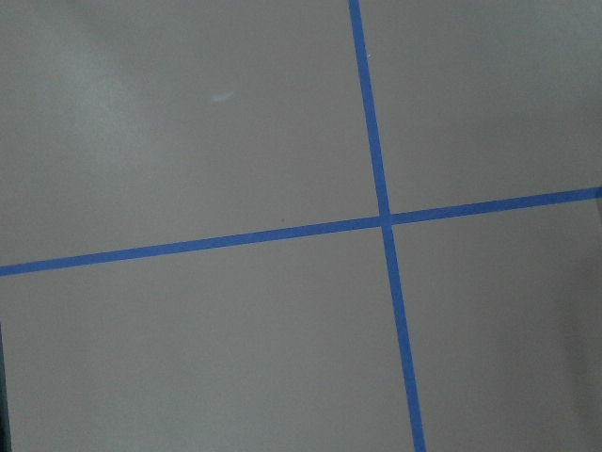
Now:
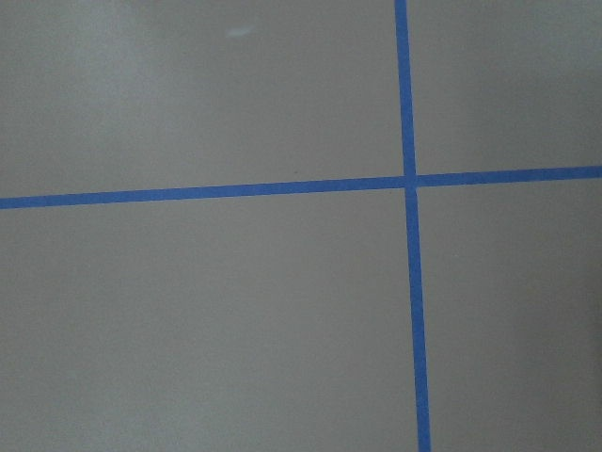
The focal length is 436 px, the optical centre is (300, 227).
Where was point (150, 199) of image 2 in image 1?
[153, 254]
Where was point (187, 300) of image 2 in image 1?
[194, 344]
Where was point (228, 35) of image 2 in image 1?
[211, 101]
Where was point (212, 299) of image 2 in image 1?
[216, 342]
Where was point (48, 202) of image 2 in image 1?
[60, 265]
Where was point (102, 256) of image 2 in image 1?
[113, 310]
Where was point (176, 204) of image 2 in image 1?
[176, 257]
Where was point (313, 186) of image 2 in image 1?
[299, 231]
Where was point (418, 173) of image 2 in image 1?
[391, 213]
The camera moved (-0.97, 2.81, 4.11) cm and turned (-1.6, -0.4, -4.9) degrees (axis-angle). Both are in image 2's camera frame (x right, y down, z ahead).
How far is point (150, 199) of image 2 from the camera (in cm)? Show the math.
Same point in image 1: (153, 254)
Lens distortion: small
With the camera's turn undone = (153, 254) rotated by (1.6, 0.4, 4.9) degrees = (155, 229)
Disparity in y = 229 - 199 = 30 px
Pixels from centre = 229 - 227 = 2 px
Depth = (focal length * move down - pixels from centre * move ahead) / disparity = (436 * 2.81 - 2 * 4.11) / 30 = (1225.16 - 8.22) / 30 = 1216.94 / 30 = 40.6 cm
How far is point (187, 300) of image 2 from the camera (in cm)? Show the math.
Same point in image 1: (194, 344)
Lens distortion: small
With the camera's turn undone = (194, 344) rotated by (1.6, 0.4, 4.9) degrees = (189, 322)
Disparity in y = 322 - 300 = 22 px
Pixels from centre = 322 - 227 = 95 px
Depth = (focal length * move down - pixels from centre * move ahead) / disparity = (436 * 2.81 - 95 * 4.11) / 22 = (1225.16 - 390.45) / 22 = 834.71 / 22 = 37.9 cm
